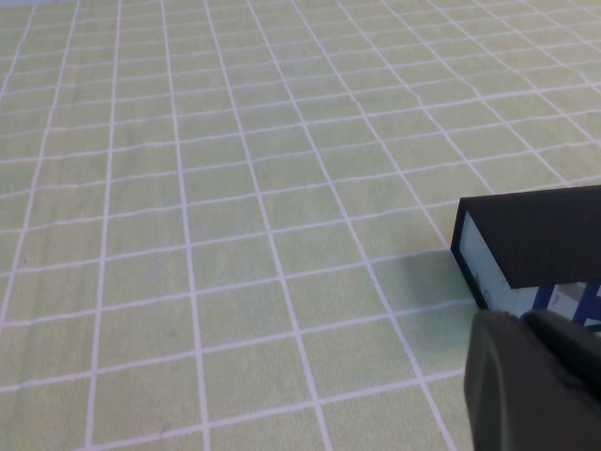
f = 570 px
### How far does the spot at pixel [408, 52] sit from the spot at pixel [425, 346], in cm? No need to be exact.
Roughly 34 cm

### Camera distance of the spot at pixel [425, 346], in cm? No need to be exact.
Roughly 27 cm

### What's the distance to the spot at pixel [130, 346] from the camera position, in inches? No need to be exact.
Roughly 11 in

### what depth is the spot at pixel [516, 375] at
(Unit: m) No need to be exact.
Roughly 0.09 m

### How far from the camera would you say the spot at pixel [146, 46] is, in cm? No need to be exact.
Roughly 56 cm

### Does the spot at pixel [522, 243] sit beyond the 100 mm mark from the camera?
Yes

